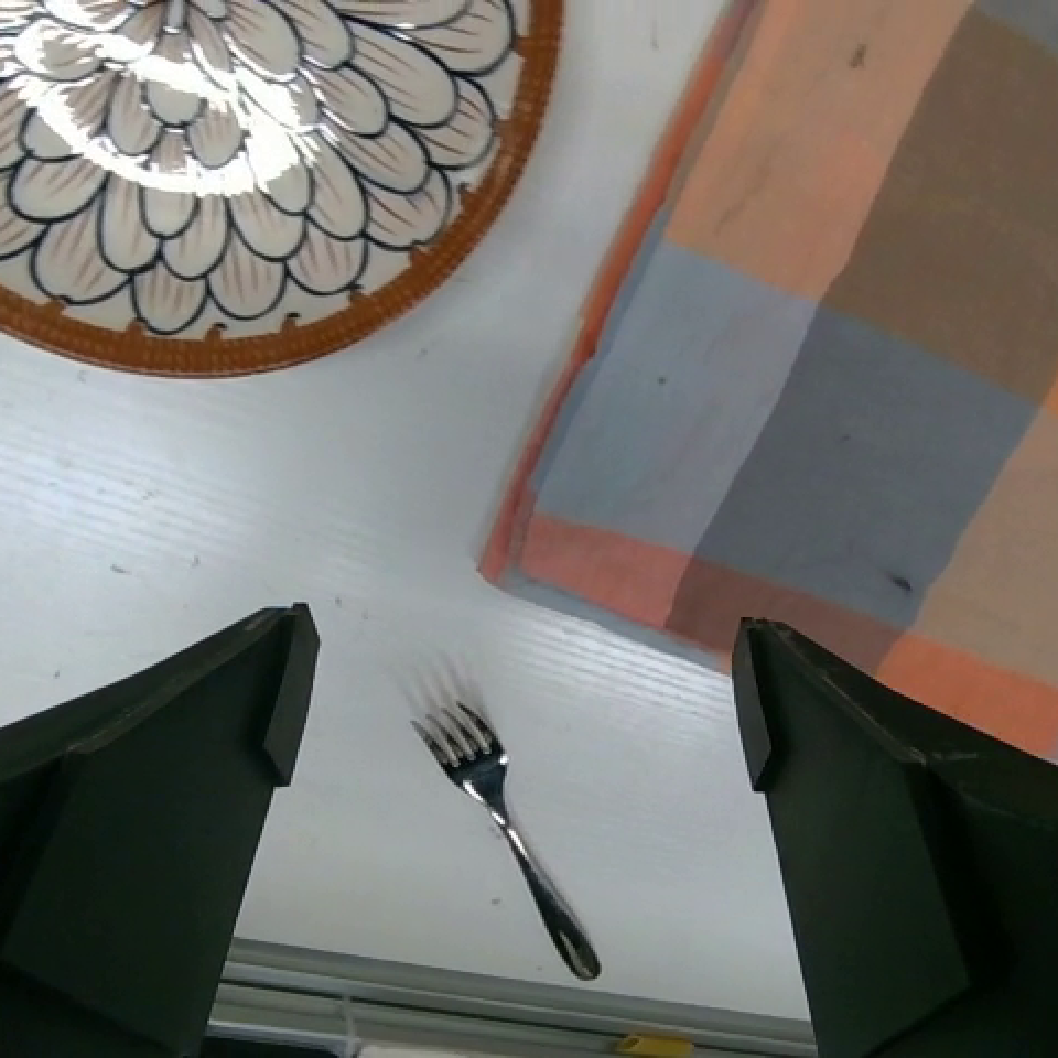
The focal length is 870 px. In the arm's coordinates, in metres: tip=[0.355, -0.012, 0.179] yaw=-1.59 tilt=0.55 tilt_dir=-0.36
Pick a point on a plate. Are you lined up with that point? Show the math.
Plate: at (148, 186)
Spot straight below the gripper: (443, 417)
Offset right in the picture ≈ -0.083 m
Offset up in the picture ≈ 0.074 m
Picture right, in the arm's axes = (cos(yaw), sin(yaw)) = (cos(-1.59), sin(-1.59)) = (-0.019, -1.000)
Picture up, in the arm's axes = (-sin(yaw), cos(yaw)) = (1.000, -0.019)
Move = offset right × picture right + offset up × picture up = -0.083 × (-0.019, -1.000) + 0.074 × (1.000, -0.019) = (0.076, 0.082) m
Target = tip + move = (0.355, -0.012) + (0.076, 0.082) = (0.431, 0.070) m
Distance to move = √(0.076² + 0.082²) = 0.112 m
Lined up (within 0.02 m)? 0.112 ≥ 0.02, so no
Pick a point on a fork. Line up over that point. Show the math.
Fork: at (457, 737)
Spot straight below the gripper: (443, 417)
Offset right in the picture ≈ 0.001 m
Offset up in the picture ≈ -0.135 m
Picture right, in the arm's axes = (cos(yaw), sin(yaw)) = (cos(-1.59), sin(-1.59)) = (-0.019, -1.000)
Picture up, in the arm's axes = (-sin(yaw), cos(yaw)) = (1.000, -0.019)
Move = offset right × picture right + offset up × picture up = 0.001 × (-0.019, -1.000) + (-0.135) × (1.000, -0.019) = (-0.135, 0.002) m
Target = tip + move = (0.355, -0.012) + (-0.135, 0.002) = (0.220, -0.010) m
Distance to move = √((-0.135)² + 0.002²) = 0.135 m
Lined up before the move (within 0.02 m)? 0.135 ≥ 0.02, so no
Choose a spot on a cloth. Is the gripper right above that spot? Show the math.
Cloth: at (909, 397)
Spot straight below the gripper: (443, 417)
Offset right in the picture ≈ 0.173 m
Offset up in the picture ≈ 0.003 m
Picture right, in the arm's axes = (cos(yaw), sin(yaw)) = (cos(-1.59), sin(-1.59)) = (-0.019, -1.000)
Picture up, in the arm's axes = (-sin(yaw), cos(yaw)) = (1.000, -0.019)
Move = offset right × picture right + offset up × picture up = 0.173 × (-0.019, -1.000) + 0.003 × (1.000, -0.019) = (0.000, -0.173) m
Target = tip + move = (0.355, -0.012) + (0.000, -0.173) = (0.355, -0.185) m
Distance to move = √(0.000² + (-0.173)²) = 0.173 m
Lined up (within 0.02 m)? 0.173 ≥ 0.02, so no
